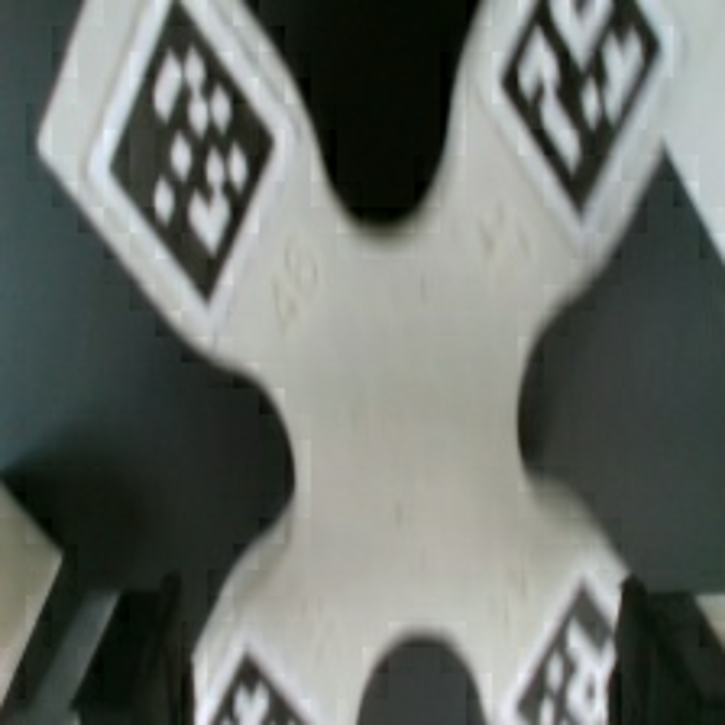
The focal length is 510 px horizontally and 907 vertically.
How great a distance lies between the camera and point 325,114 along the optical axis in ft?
0.40

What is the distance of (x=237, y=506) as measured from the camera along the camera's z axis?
5.26 inches

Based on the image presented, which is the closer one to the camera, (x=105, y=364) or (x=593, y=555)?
(x=593, y=555)

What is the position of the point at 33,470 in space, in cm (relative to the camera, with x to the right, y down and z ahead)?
(-8.5, 1.6, 13.1)

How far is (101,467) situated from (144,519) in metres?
0.01

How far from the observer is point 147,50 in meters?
0.09

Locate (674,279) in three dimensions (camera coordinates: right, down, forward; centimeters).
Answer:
(7.8, -1.1, 13.0)

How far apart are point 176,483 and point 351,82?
7.2 centimetres

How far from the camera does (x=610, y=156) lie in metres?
0.09

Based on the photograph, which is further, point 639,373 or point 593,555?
point 639,373

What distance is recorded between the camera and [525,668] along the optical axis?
0.326 ft

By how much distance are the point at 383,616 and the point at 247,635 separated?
0.03 meters

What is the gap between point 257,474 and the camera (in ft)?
0.43

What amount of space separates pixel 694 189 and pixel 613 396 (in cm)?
3.4

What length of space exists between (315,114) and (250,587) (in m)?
0.06

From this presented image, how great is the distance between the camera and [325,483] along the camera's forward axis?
95 mm

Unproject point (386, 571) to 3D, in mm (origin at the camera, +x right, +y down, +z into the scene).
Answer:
(4, 23, 97)

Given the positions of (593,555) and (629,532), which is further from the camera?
(629,532)

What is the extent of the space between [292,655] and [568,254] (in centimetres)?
6.5

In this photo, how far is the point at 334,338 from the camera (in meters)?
0.09

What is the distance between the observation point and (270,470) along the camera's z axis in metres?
0.13
